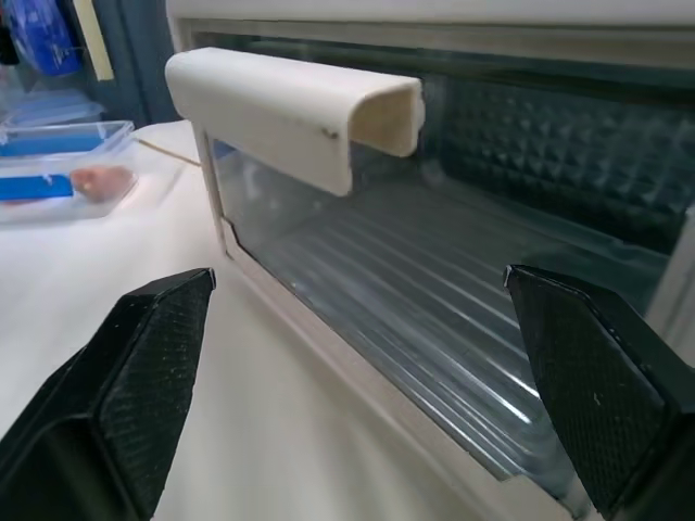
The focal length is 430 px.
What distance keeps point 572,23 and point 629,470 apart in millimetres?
87

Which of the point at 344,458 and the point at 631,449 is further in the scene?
the point at 344,458

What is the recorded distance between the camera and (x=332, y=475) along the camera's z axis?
19.0 cm

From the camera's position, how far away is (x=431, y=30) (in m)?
0.121

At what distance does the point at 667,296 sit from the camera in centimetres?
8.2

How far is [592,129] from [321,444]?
0.241 metres

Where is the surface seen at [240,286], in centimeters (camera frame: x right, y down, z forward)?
(-7.5, 2.0, 31.9)

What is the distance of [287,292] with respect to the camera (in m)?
0.240

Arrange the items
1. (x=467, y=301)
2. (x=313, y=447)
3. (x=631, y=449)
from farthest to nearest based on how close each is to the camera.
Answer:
(x=467, y=301)
(x=313, y=447)
(x=631, y=449)

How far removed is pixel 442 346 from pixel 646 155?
0.165 m

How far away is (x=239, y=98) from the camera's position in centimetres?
13.5

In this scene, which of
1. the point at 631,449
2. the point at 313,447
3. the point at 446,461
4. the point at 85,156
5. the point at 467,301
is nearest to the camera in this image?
the point at 631,449

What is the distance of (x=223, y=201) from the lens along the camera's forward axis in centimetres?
28.1

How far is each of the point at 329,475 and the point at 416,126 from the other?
0.155m

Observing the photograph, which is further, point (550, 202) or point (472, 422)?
point (550, 202)

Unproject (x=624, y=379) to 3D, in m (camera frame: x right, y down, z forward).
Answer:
(0.041, 0.017, 0.061)

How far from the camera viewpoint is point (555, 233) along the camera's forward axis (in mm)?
296

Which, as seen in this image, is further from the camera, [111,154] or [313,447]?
[111,154]

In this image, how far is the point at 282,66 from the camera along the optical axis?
5.10 inches

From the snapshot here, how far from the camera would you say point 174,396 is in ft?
0.250

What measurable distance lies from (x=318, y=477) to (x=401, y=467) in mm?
37

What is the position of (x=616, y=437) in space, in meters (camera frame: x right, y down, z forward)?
(0.041, 0.027, 0.063)

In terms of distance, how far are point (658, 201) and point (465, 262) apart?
0.116m
